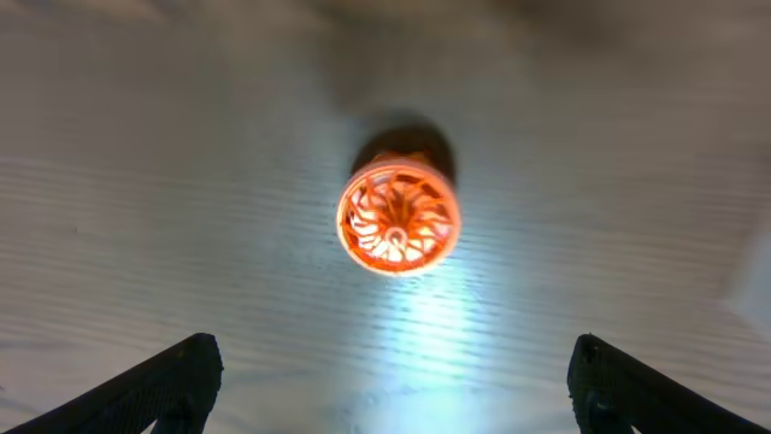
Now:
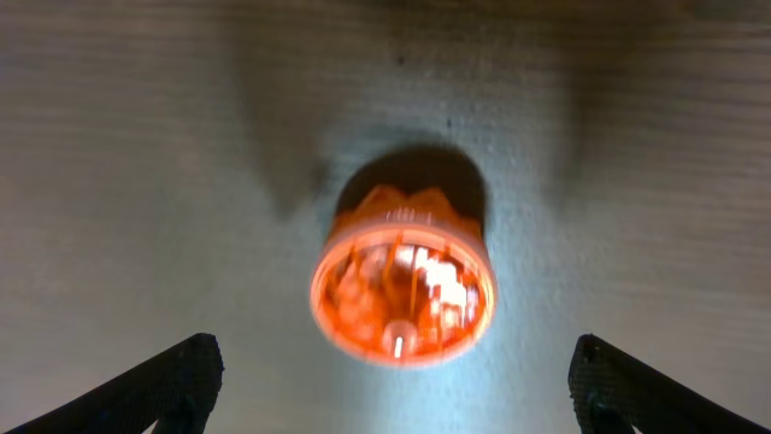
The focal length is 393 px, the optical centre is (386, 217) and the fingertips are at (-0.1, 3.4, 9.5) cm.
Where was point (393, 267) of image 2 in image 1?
[391, 195]
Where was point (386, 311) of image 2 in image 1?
[386, 224]
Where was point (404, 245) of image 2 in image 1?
[398, 180]
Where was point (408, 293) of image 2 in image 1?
[402, 211]
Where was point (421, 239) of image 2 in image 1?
[409, 175]
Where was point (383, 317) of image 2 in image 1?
[384, 228]
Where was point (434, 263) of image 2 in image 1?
[417, 192]
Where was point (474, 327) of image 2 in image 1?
[447, 240]
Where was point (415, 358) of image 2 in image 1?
[405, 264]
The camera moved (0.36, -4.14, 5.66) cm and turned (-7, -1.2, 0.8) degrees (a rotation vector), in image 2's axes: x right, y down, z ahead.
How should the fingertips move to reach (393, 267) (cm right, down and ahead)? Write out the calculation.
In image 1: (391, 195)
Lens distortion: small
With the camera's turn undone = (391, 195) rotated by (7, 1.2, -0.8) degrees = (399, 146)
Parallax in y = 146 - 267 = -121 px
Pixels from centre = 146 - 217 = -71 px
Depth = (focal length * move down - pixels from centre * move ahead) / parallax = (393 * (-4.14) - (-71) * 5.66) / (-121) = (-1627.02 - (-401.86)) / (-121) = -1225.16 / (-121) = 10.1 cm
Right of the camera = (x - centre x) * depth / focal length = (393 - 386) * 10.1 / 393 = 0.2 cm
Down from the camera = (y - centre y) * depth / focal length = (267 - 217) * 10.1 / 393 = 1.3 cm
Offset = (right, down, depth) - fingertips = (0.2, 1.3, 10.1) - (-0.1, 3.4, 9.5) = (0.3, -2.1, 0.6) cm
If I closed now, would that point be between the fingertips? no
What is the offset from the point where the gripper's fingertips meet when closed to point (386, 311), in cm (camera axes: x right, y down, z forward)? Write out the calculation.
In image 1: (386, 224)
Lens distortion: small
With the camera's turn undone = (386, 224) rotated by (7, 1.2, -0.8) degrees = (394, 176)
Parallax in y = 176 - 311 = -135 px
Pixels from centre = 176 - 217 = -41 px
Depth = (focal length * move down - pixels from centre * move ahead) / parallax = (393 * (-4.14) - (-41) * 5.66) / (-135) = (-1627.02 - (-232.06)) / (-135) = -1394.96 / (-135) = 10.3 cm
Right of the camera = (x - centre x) * depth / focal length = (386 - 386) * 10.3 / 393 = 0.0 cm
Down from the camera = (y - centre y) * depth / focal length = (311 - 217) * 10.3 / 393 = 2.5 cm
Offset = (right, down, depth) - fingertips = (0.0, 2.5, 10.3) - (-0.1, 3.4, 9.5) = (0.1, -0.9, 0.8) cm
If I closed now, would that point be between the fingertips? maybe
